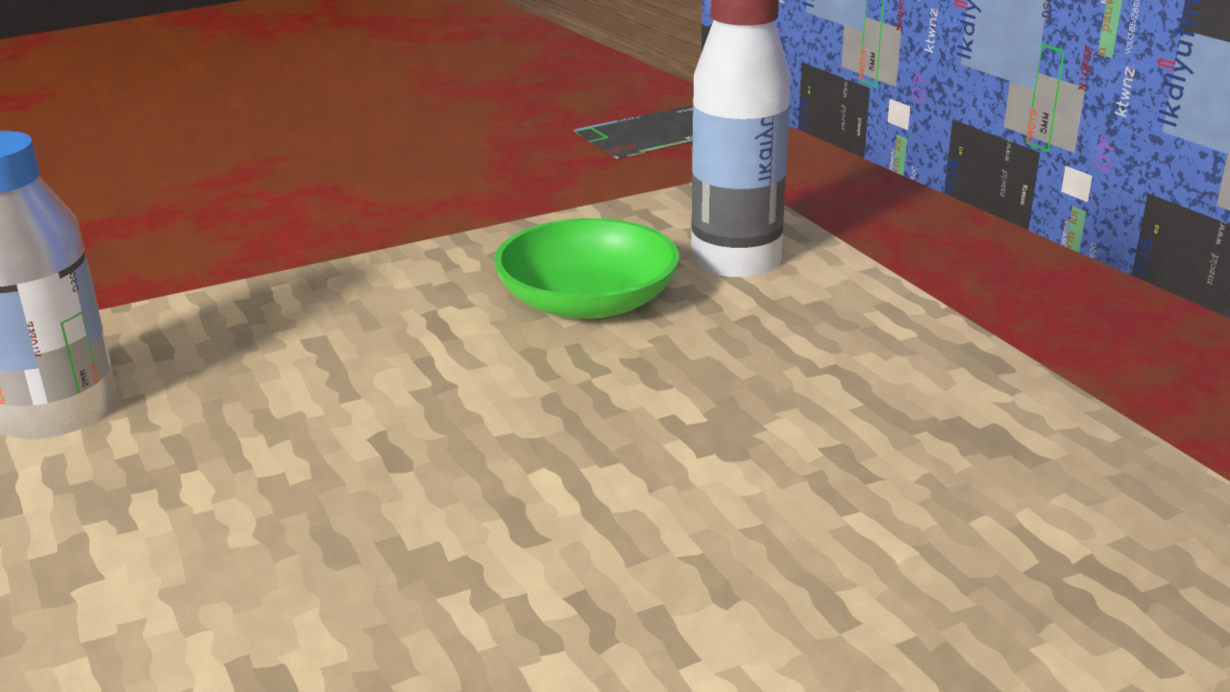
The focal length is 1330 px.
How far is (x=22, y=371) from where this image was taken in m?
0.50

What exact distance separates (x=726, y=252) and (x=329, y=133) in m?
0.30

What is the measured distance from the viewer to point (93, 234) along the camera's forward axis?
68.2cm

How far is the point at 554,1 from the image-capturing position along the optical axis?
3580 mm

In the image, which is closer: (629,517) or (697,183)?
(629,517)

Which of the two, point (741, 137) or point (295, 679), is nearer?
point (295, 679)

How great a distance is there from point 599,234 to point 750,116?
0.311 ft

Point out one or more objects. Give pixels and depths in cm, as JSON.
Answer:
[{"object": "card", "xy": [642, 133], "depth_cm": 79.7}, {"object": "bowl", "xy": [586, 266], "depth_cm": 62.9}]

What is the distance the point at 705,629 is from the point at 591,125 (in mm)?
459

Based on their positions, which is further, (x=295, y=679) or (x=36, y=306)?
(x=36, y=306)

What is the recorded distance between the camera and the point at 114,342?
580 mm

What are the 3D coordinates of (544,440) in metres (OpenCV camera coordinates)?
(-0.027, 0.036, 0.508)

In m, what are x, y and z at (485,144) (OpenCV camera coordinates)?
(-0.076, -0.119, 0.787)

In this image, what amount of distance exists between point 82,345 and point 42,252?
0.139ft

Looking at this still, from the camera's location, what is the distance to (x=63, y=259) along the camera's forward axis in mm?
493

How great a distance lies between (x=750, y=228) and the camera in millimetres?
616

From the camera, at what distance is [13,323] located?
0.49 metres

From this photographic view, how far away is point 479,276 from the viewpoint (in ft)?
2.07
